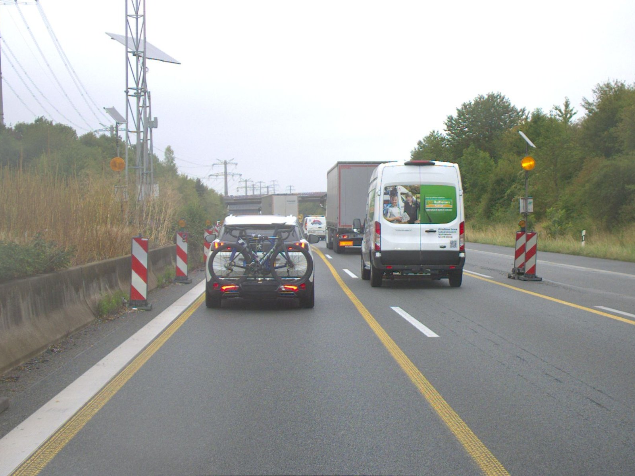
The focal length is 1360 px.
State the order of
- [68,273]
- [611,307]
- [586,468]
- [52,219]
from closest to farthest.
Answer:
[586,468], [68,273], [52,219], [611,307]

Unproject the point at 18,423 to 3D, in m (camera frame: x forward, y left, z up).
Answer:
(9.95, 2.20, -1.35)

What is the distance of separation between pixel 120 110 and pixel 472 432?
80.7ft

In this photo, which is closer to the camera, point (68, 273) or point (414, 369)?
point (414, 369)

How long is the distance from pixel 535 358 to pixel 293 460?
6.69m

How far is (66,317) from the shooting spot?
1680cm

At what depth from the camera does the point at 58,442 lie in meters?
9.25

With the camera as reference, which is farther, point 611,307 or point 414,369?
point 611,307

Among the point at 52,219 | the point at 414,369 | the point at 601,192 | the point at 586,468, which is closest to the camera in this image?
the point at 586,468

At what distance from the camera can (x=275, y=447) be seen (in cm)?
909

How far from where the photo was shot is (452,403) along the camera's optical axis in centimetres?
1131

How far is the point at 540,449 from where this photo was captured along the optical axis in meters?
9.11

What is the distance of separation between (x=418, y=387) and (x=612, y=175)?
5761cm

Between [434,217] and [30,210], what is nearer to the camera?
[30,210]

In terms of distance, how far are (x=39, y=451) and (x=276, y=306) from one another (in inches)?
484

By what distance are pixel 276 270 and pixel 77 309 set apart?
14.7 ft

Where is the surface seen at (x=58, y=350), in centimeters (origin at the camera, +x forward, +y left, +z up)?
(1509, 288, -125)

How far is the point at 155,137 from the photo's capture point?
3782 centimetres

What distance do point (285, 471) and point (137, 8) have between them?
30916 millimetres

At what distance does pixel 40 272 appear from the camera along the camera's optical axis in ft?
50.8

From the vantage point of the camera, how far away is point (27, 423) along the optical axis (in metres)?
9.96

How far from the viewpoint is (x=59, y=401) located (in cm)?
1111

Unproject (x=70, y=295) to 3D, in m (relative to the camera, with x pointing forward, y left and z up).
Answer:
(17.31, 3.15, -0.73)
